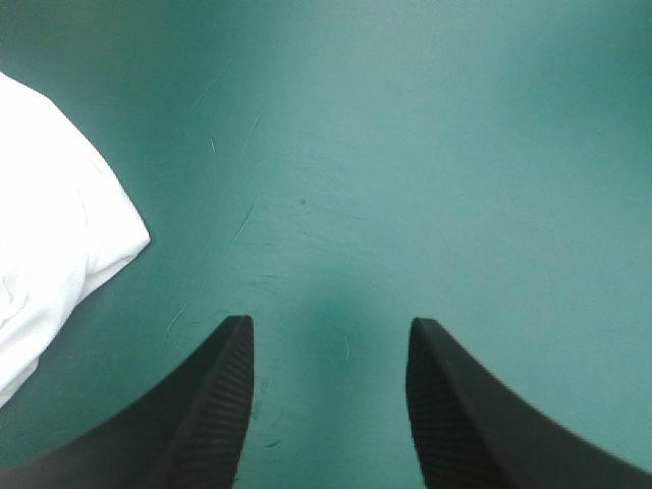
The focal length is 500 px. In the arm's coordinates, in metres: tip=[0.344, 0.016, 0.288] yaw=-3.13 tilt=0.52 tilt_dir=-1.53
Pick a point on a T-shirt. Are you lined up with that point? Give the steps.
T-shirt: at (51, 225)
Going straight down, the gripper lands at: (328, 319)
Gap right in the image ≈ -0.182 m
Gap up in the image ≈ 0.057 m
Image right, in the arm's axes = (cos(yaw), sin(yaw)) = (cos(-3.13), sin(-3.13)) = (-1.000, -0.012)
Image up, in the arm's axes = (-sin(yaw), cos(yaw)) = (0.012, -1.000)
Move = gap right * image right + gap up * image up = -0.182 * (-1.000, -0.012) + 0.057 * (0.012, -1.000) = (0.183, -0.055) m
Target = tip + move = (0.344, 0.016) + (0.183, -0.055) = (0.527, -0.039) m
Distance to move = sqrt(0.183^2 + (-0.055)^2) = 0.191 m
Lined up (within 0.02 m)? 0.191 >= 0.02, so no
